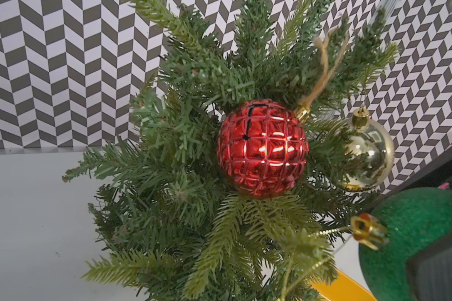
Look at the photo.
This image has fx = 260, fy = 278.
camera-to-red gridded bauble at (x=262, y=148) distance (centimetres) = 14.5
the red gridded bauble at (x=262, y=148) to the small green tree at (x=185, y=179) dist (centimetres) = 4.6
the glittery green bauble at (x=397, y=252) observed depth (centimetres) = 10.2
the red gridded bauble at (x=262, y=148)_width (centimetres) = 5.1
